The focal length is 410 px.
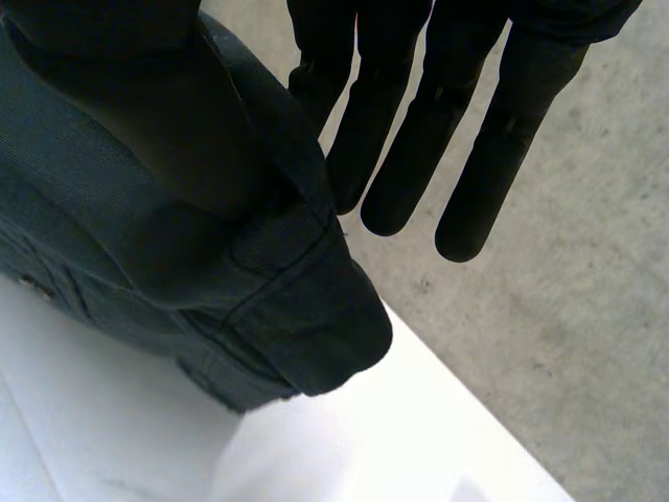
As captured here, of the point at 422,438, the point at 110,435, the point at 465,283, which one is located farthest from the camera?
the point at 465,283

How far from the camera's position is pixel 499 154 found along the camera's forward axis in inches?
4.68

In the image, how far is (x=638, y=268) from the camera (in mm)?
528

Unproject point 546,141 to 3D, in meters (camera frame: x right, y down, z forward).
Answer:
(0.301, -0.148, 0.572)

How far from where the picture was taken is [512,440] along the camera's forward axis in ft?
2.005

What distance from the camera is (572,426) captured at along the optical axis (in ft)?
1.904

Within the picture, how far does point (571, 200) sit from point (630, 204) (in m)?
0.068

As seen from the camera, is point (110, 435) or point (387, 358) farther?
point (387, 358)

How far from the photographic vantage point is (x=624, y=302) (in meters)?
0.538

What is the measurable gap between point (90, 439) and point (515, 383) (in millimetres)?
561

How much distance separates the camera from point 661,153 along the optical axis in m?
0.507

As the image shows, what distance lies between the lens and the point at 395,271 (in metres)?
0.706

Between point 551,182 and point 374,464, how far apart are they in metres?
0.438

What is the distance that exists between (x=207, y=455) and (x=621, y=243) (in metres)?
0.551

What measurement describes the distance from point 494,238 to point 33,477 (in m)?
0.586

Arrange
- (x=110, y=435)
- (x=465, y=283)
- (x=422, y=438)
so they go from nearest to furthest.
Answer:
(x=110, y=435) → (x=422, y=438) → (x=465, y=283)

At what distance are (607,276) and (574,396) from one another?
0.177m

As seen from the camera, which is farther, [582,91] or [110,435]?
[582,91]

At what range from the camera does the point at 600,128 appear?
0.538 m

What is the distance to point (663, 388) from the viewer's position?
20.59 inches

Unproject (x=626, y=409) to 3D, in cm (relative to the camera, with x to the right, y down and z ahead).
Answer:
(39.5, 21.6, 54.5)

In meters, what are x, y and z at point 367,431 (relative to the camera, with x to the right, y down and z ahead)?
(0.039, 0.197, 0.440)
